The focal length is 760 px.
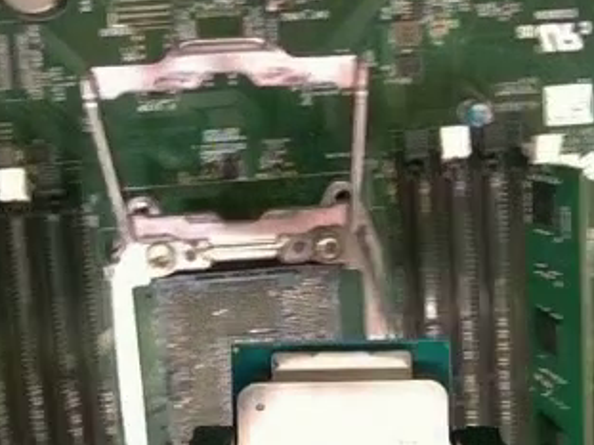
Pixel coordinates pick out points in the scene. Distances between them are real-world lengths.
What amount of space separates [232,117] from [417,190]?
5.5 cm

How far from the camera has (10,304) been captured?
213 mm

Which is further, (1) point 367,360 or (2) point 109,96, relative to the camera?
(2) point 109,96

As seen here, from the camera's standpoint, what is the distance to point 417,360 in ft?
0.527

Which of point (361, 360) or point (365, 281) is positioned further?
point (365, 281)

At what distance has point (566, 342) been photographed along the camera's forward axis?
19.5 cm

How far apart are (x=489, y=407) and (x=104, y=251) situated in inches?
4.69

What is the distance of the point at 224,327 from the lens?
0.215 m

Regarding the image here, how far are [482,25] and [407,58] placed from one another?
23 mm

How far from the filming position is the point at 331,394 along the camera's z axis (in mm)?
153

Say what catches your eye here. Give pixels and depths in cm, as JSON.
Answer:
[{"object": "cpu cover", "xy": [226, 62], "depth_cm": 20.4}]

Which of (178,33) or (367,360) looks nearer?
(367,360)

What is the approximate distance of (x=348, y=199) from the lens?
0.213 meters

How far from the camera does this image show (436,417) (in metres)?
0.155

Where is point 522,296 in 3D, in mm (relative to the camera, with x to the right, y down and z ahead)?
(63, 21, 215)

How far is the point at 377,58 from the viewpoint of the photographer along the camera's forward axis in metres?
0.207

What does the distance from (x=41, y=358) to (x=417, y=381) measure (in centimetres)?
11.4

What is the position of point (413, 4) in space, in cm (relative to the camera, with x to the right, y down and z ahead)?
(3.2, -6.0, 20.5)
